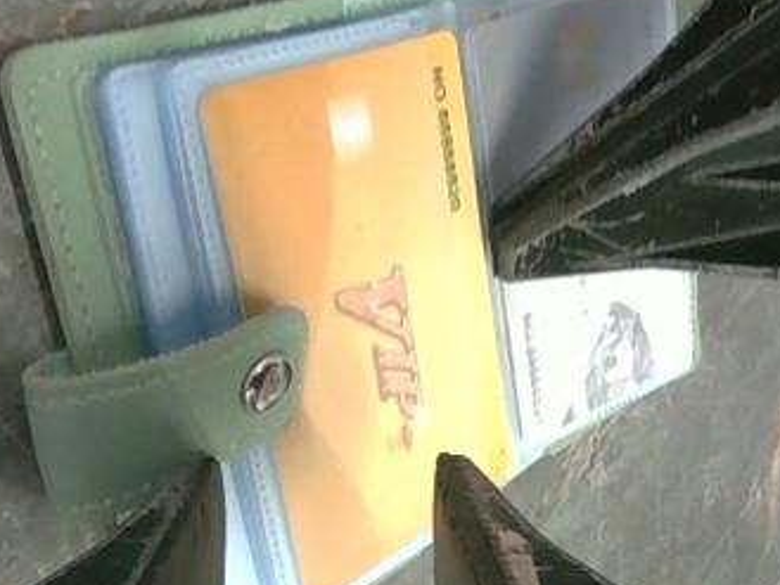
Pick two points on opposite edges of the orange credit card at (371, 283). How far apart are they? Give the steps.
True size ≈ 8.5 cm
Edges: (325, 63), (424, 534)
Size in the image = sqrt((424 - 325)^2 + (534 - 63)^2) = 481 px
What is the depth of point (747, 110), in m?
0.155
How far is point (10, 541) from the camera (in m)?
0.145
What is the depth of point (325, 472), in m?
0.169
